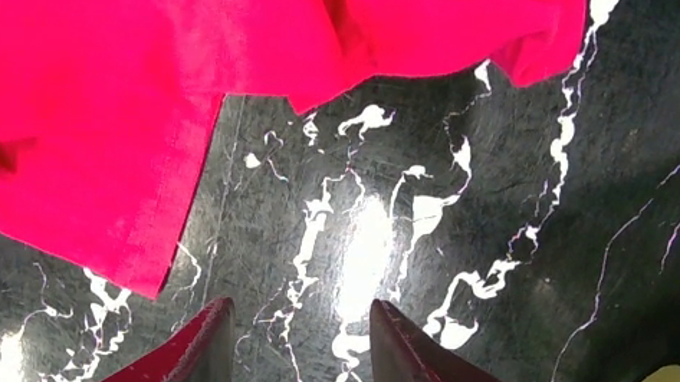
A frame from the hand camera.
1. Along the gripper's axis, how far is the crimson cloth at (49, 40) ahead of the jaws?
12.7 centimetres
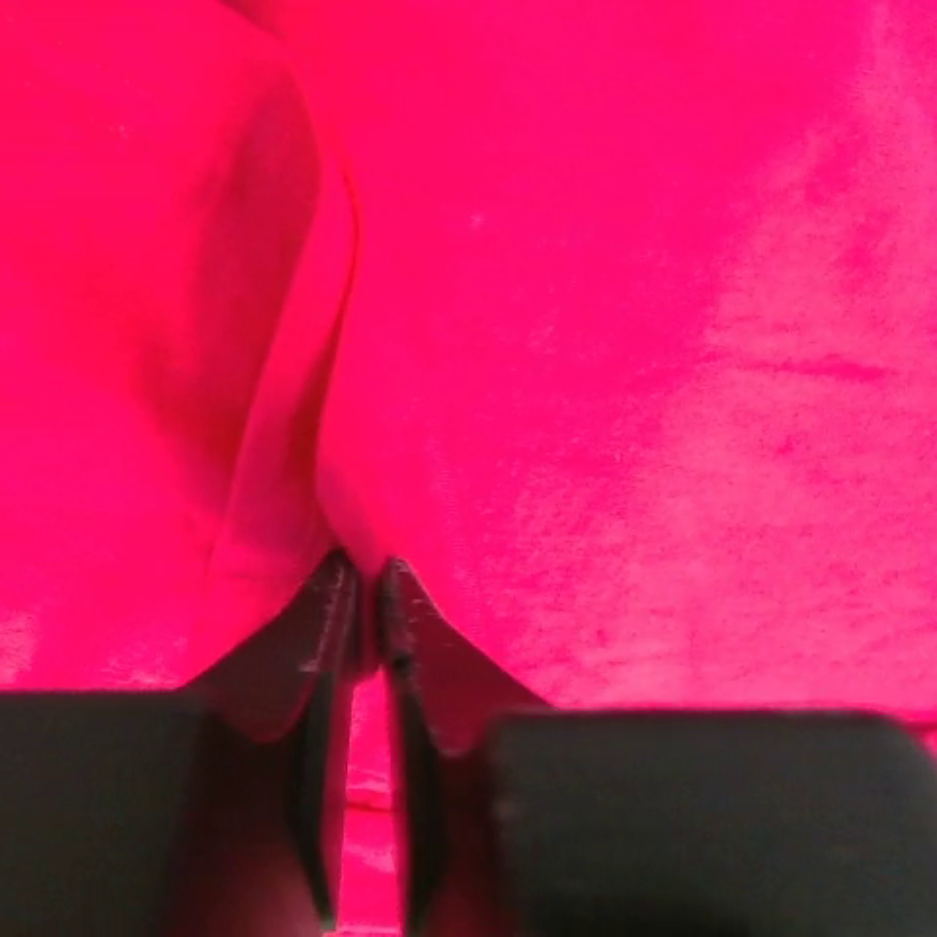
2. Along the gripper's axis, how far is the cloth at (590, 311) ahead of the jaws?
3.6 centimetres
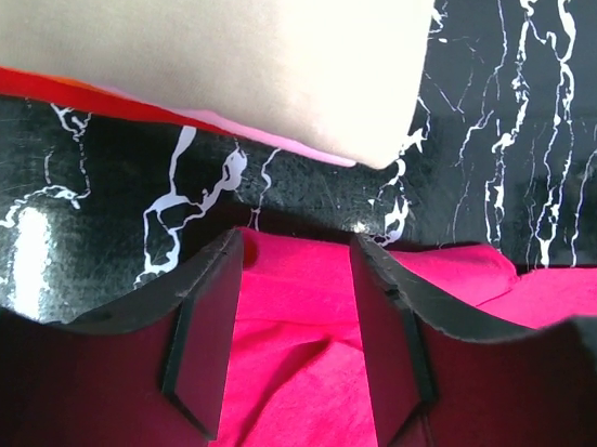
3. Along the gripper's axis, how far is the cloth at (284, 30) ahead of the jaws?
2.9 centimetres
